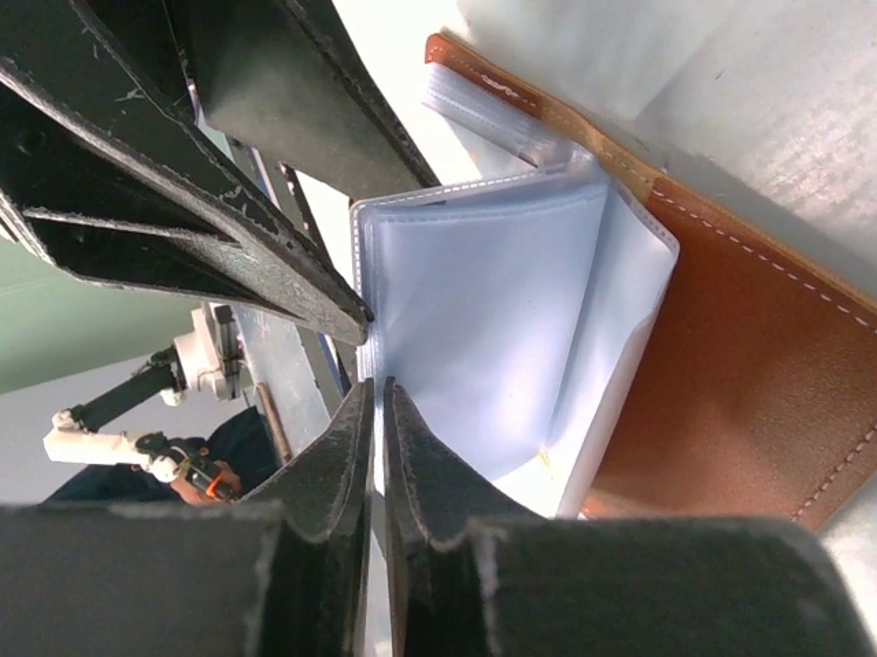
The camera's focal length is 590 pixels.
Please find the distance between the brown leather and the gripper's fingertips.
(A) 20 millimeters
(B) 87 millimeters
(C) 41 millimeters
(B)
